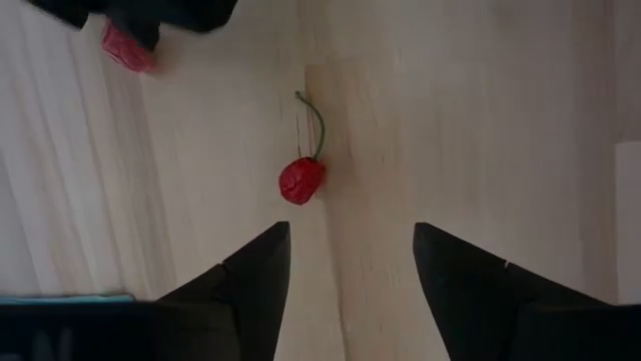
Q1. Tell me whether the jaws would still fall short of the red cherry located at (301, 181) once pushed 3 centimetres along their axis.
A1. Yes

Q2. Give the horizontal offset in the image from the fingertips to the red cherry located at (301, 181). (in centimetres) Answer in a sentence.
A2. I'd say 2.1 centimetres to the left.

